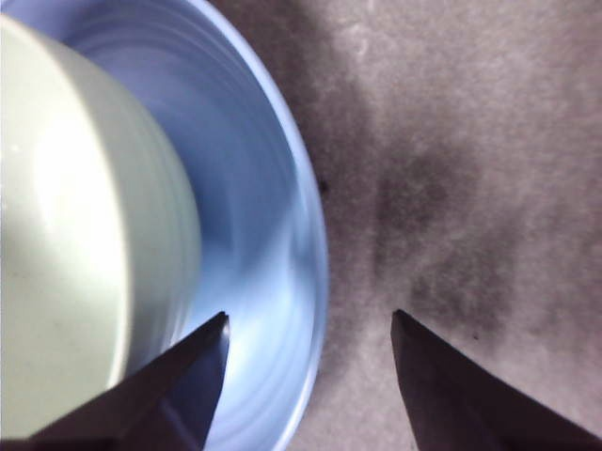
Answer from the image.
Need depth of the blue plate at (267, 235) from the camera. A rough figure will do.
0.14 meters
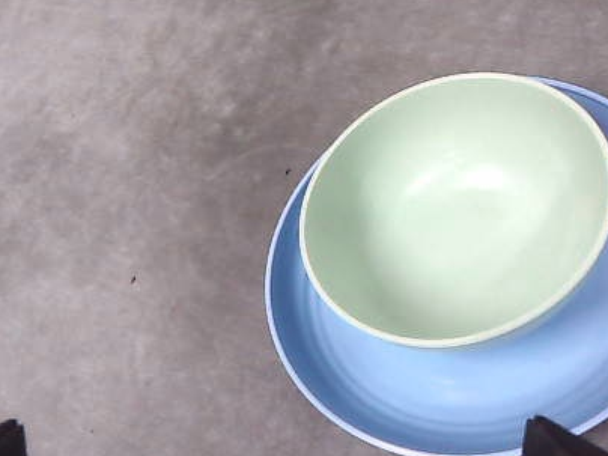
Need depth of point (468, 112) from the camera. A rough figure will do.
0.34 meters
